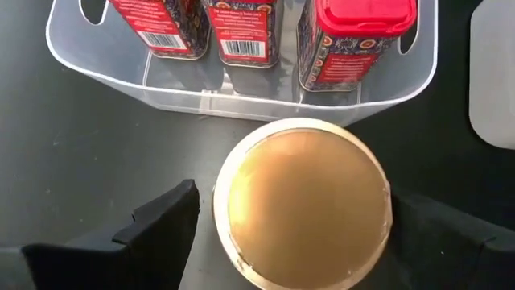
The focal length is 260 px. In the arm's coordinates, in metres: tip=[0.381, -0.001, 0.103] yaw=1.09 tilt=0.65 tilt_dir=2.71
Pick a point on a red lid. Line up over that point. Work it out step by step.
Red lid: at (372, 18)
Where the gripper would land: (283, 193)
Error right in the picture ≈ 0.044 m
Error up in the picture ≈ 0.079 m
Picture right, in the arm's axes = (cos(yaw), sin(yaw)) = (cos(1.09), sin(1.09)) = (0.462, 0.887)
Picture up, in the arm's axes = (-sin(yaw), cos(yaw)) = (-0.887, 0.462)
Move = error right * picture right + error up * picture up = 0.044 * (0.462, 0.887) + 0.079 * (-0.887, 0.462) = (-0.050, 0.076) m
Target = tip + move = (0.381, -0.001) + (-0.050, 0.076) = (0.331, 0.075) m
Distance to move = sqrt((-0.050)^2 + 0.076^2) = 0.091 m
Lined up already (within 0.02 m)? 0.091 >= 0.02, so no
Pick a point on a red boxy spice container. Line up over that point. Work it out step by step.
Red boxy spice container: at (349, 29)
Where the gripper would land: (283, 193)
Error right in the picture ≈ 0.034 m
Error up in the picture ≈ 0.076 m
Picture right, in the arm's axes = (cos(yaw), sin(yaw)) = (cos(1.09), sin(1.09)) = (0.462, 0.887)
Picture up, in the arm's axes = (-sin(yaw), cos(yaw)) = (-0.887, 0.462)
Move = error right * picture right + error up * picture up = 0.034 * (0.462, 0.887) + 0.076 * (-0.887, 0.462) = (-0.052, 0.065) m
Target = tip + move = (0.381, -0.001) + (-0.052, 0.065) = (0.329, 0.064) m
Distance to move = sqrt((-0.052)^2 + 0.065^2) = 0.083 m
Lined up already (within 0.02 m)? 0.083 >= 0.02, so no
